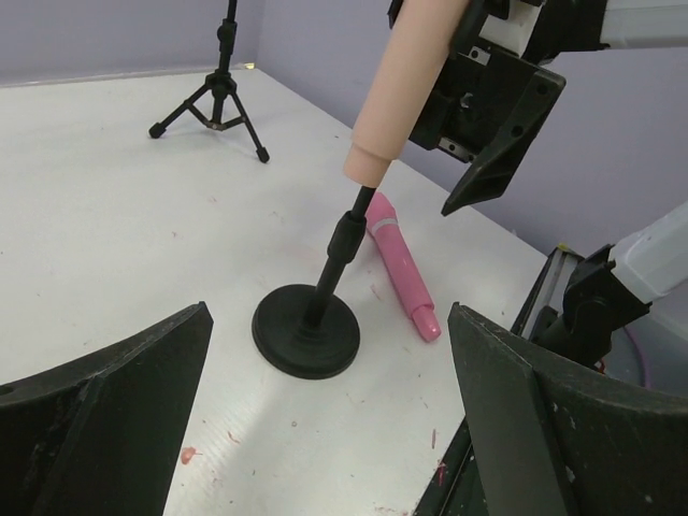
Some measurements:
### What depth would a depth sensor at the camera report for pixel 247,220 (cm)?
52.4

### Pixel 37,70 — depth (cm)?
59.5

### How far into the scene is pixel 235,323, counting from the camera (cm)?
40.9

### Estimate how far from the lens pixel 620,79 is. Report lengths in cm.
61.2

### From where this photo was taken, how far away is pixel 341,61 (cm)?
82.8

### So how far is pixel 341,61 from pixel 235,323 (cm)?
62.7

### Of pixel 339,430 and pixel 491,212, which sits deeper in the scene?
pixel 491,212

